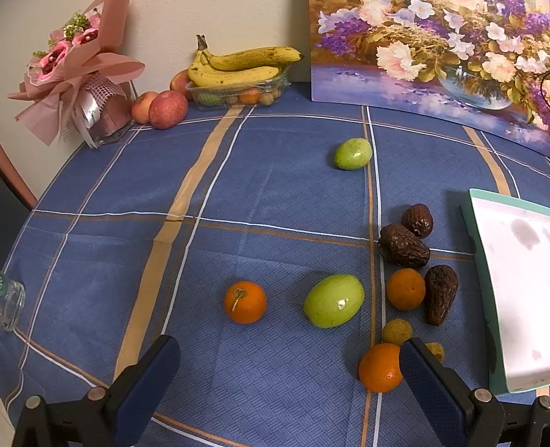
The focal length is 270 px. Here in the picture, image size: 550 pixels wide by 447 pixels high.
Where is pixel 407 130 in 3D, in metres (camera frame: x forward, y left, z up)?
(0.368, -0.209, 0.156)

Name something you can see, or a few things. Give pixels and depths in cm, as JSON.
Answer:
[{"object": "blue checked tablecloth", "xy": [239, 197], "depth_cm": 30.8}]

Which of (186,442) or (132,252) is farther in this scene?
(132,252)

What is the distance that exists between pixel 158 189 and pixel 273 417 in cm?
30.8

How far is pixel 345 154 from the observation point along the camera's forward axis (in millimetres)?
303

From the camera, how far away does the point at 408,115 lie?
0.401 m

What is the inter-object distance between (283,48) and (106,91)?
1.028ft

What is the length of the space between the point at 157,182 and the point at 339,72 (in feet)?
1.128

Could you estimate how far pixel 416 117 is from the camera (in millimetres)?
397

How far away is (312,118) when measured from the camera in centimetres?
40.0

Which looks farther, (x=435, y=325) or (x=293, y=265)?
(x=293, y=265)

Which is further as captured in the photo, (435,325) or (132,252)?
(132,252)

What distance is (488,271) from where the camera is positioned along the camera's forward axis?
0.613 feet

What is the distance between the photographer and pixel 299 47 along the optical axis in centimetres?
43.9

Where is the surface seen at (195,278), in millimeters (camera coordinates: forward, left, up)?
(250, 79, -53)

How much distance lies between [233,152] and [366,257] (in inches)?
9.15

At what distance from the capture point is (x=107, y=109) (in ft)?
1.312

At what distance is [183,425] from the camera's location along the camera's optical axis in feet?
0.535
